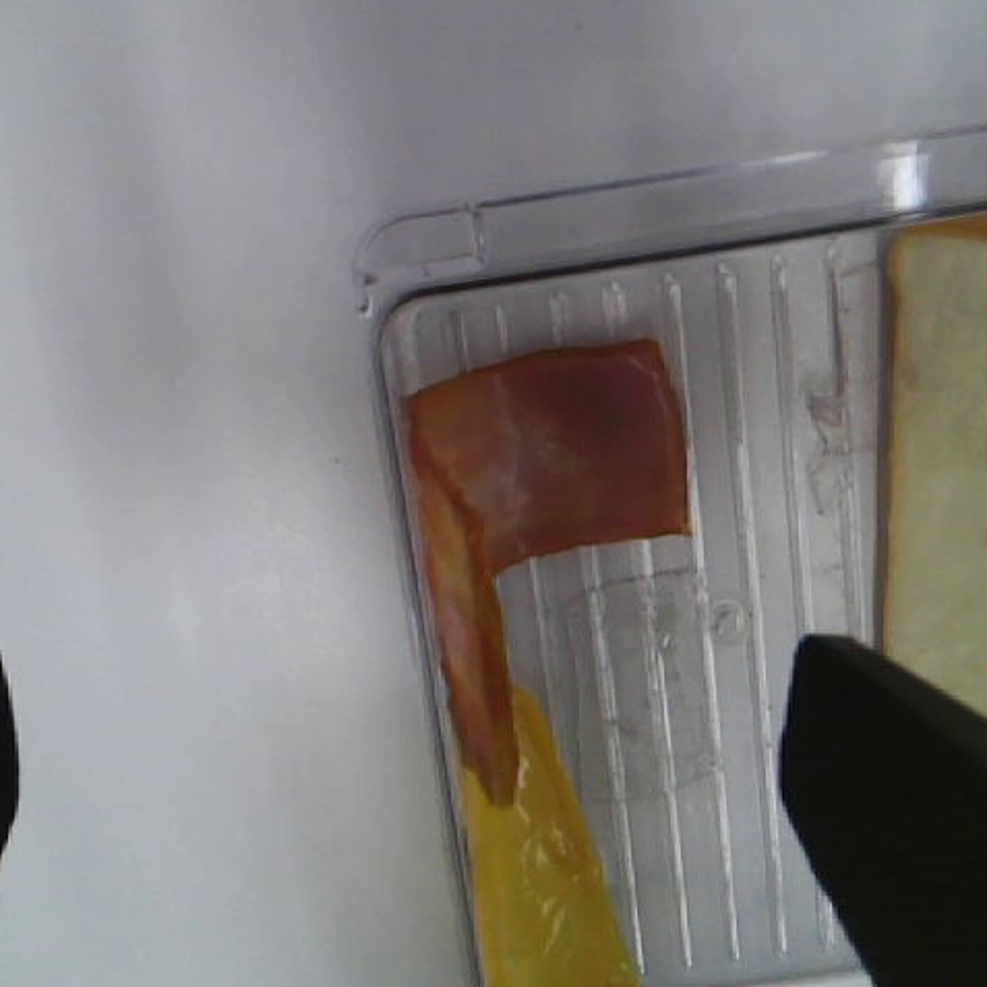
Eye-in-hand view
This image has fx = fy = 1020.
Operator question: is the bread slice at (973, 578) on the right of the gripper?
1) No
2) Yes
2)
